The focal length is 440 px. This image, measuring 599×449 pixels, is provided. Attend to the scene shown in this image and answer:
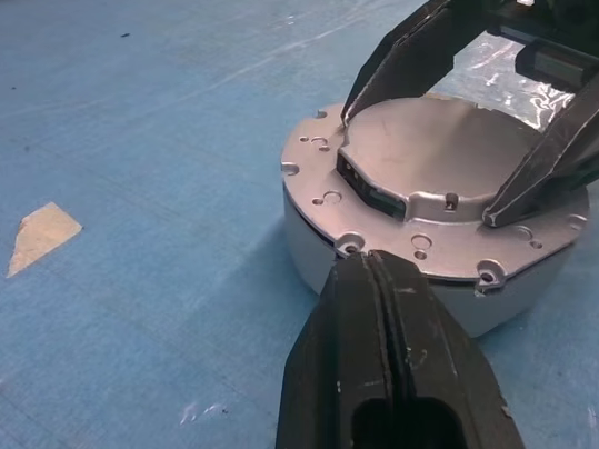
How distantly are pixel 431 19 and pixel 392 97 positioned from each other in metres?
0.028

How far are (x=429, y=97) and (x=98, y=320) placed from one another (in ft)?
0.457

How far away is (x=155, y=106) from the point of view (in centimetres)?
24.3

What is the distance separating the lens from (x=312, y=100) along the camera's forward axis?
0.246 metres

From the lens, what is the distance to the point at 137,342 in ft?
0.440

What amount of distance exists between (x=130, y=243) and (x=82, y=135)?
90mm

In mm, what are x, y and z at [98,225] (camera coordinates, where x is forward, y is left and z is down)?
(174, 78, 0)

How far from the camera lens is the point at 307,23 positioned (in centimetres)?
33.8

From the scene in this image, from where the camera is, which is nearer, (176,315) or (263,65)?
(176,315)

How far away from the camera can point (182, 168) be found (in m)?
0.200

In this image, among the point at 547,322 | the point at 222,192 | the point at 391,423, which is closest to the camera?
the point at 391,423

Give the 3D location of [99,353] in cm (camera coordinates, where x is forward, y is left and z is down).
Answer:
(13.2, 5.9, 3.9)

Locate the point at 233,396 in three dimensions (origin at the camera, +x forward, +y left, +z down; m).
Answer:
(0.121, 0.018, 0.048)

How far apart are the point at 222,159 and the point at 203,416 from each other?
4.73 inches

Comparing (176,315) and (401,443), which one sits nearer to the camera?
(401,443)

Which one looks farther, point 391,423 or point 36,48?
point 36,48

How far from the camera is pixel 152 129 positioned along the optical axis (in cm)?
22.5

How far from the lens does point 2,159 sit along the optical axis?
20.9 centimetres

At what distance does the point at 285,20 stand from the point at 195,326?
0.282 metres

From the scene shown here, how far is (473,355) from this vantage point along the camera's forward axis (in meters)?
0.066

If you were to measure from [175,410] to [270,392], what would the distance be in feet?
0.085

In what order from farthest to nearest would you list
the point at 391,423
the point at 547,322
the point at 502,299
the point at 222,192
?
the point at 222,192
the point at 547,322
the point at 502,299
the point at 391,423

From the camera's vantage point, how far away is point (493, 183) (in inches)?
4.58
